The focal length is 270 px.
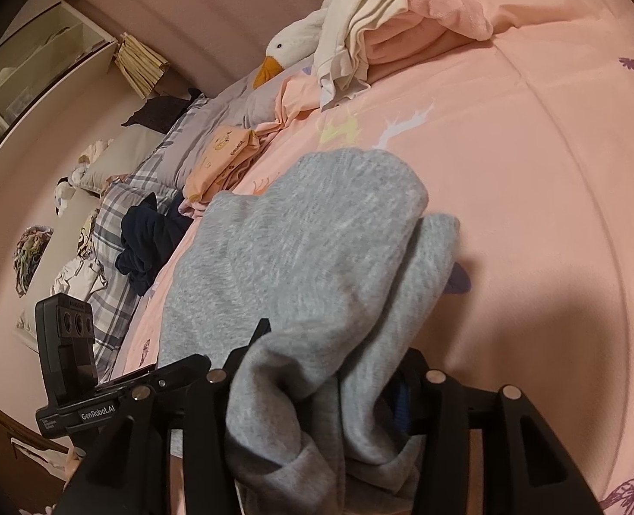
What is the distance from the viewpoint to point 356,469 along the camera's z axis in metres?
0.07

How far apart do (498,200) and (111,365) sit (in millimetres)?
899

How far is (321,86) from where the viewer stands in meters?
0.35

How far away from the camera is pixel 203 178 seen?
1.399ft

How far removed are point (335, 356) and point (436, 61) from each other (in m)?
0.34

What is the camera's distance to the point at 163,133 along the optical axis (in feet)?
3.34

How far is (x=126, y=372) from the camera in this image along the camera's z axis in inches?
16.86

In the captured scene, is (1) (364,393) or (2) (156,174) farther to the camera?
(2) (156,174)

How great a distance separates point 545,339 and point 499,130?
0.14m

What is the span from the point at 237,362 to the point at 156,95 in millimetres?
1805

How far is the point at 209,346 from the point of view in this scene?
14.9 centimetres

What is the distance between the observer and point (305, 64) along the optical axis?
0.43 meters

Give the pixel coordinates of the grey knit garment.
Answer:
[309, 253]

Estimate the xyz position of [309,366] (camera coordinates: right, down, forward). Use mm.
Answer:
(-2, 34, 77)

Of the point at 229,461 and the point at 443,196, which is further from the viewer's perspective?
the point at 443,196

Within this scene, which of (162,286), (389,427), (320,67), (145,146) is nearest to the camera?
(389,427)

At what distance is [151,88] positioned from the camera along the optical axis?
1.11 m

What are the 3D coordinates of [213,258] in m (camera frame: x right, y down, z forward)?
(-0.078, 0.001, 0.188)
